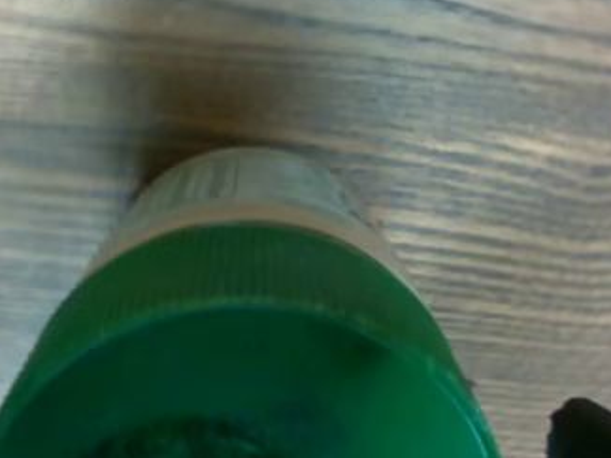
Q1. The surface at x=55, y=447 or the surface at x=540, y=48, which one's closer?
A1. The surface at x=55, y=447 is nearer the lens.

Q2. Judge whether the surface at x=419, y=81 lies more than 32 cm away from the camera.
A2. nope

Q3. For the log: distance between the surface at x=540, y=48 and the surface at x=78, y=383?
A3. About 12.6 cm, straight-line.

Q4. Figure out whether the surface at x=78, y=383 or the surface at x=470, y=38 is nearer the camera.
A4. I'd say the surface at x=78, y=383.

